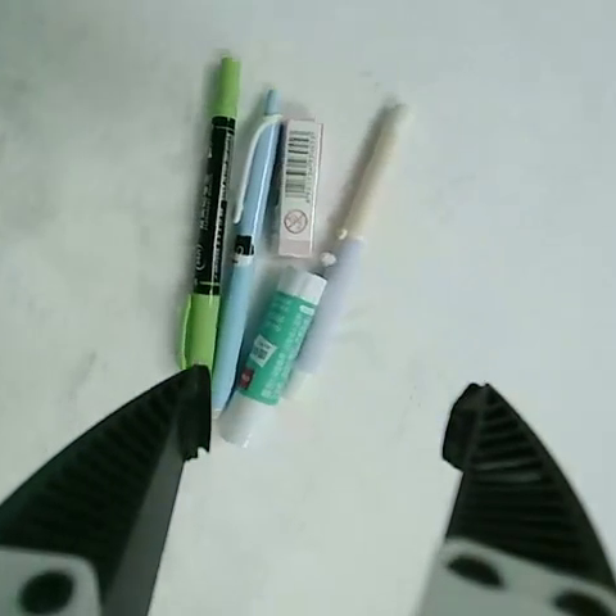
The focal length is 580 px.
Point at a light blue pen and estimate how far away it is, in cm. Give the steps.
Position in the image: (250, 208)
Edge pixels: (214, 412), (271, 90)
Size in pixels = √((271 − 214)² + (412 − 90)²) = 327 px
Real size ≈ 14.4 cm
Distance = focal length × real size ÷ size in pixels = 580 × 14.4 ÷ 327 = 25.5 cm
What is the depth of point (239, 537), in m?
0.27
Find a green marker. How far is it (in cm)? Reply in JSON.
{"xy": [202, 311], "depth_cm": 24.9}
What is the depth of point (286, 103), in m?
0.26
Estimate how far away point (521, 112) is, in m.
0.28
